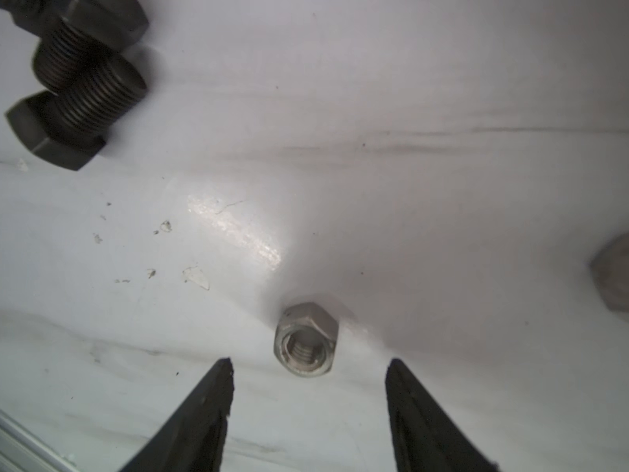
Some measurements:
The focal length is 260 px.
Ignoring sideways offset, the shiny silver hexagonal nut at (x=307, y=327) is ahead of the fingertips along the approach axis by 1 centimeter.
